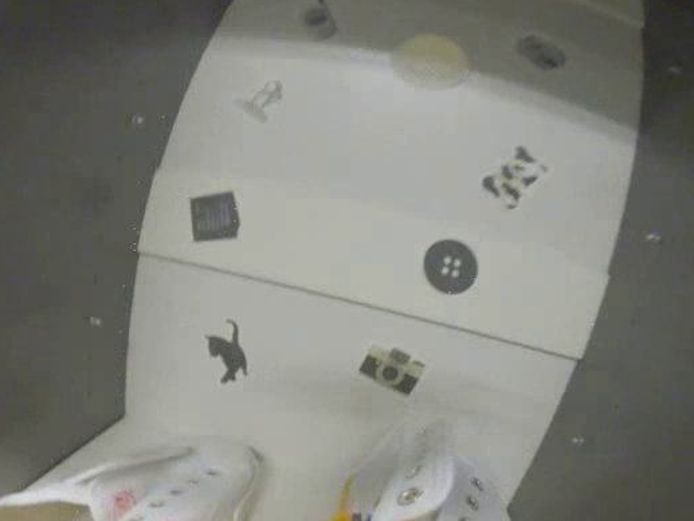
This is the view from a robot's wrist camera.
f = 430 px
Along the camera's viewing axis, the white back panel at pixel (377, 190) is 29 centimeters out.
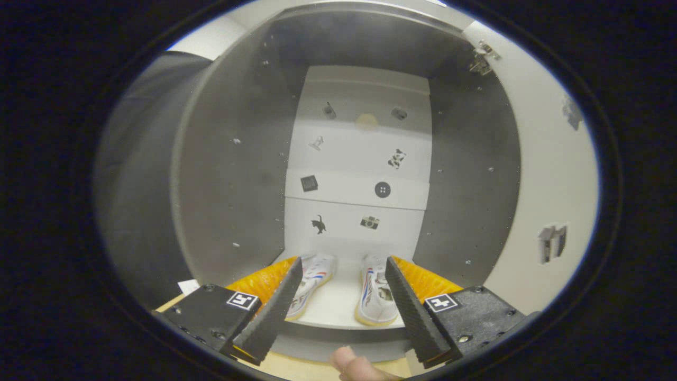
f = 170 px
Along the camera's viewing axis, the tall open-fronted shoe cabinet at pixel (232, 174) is 20 centimeters out.
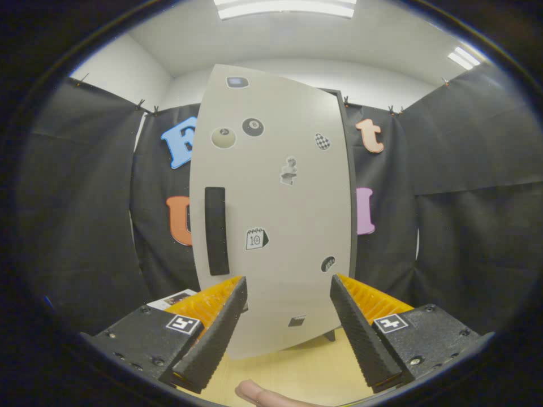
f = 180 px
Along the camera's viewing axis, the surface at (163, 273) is 84 centimeters out.
